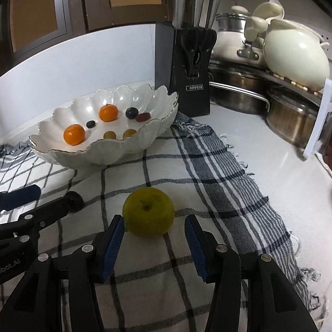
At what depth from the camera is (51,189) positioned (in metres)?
0.198

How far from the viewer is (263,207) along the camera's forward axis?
0.154 meters

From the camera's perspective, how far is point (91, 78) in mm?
356

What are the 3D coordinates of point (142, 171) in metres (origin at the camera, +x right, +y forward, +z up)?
(-0.032, 0.218, -0.007)

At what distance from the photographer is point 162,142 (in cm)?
26.6

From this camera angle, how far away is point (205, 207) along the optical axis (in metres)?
0.169

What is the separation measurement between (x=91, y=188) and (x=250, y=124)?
1.148 ft

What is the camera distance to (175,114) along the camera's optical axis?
0.219m

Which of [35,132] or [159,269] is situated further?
[35,132]

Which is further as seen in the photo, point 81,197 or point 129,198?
point 81,197

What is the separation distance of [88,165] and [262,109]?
42.7 centimetres

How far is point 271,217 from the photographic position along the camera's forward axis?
0.143 m

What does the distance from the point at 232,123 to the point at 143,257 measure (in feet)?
1.036

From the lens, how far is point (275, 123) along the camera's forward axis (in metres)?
0.284

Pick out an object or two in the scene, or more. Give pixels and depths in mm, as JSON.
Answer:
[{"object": "green apple", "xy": [148, 212], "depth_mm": 125}]

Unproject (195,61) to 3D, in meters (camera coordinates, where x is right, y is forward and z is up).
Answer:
(0.062, 0.261, 0.208)

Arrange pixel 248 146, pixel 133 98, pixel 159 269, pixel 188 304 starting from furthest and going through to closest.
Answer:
1. pixel 133 98
2. pixel 248 146
3. pixel 159 269
4. pixel 188 304

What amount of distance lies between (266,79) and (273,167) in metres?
0.183
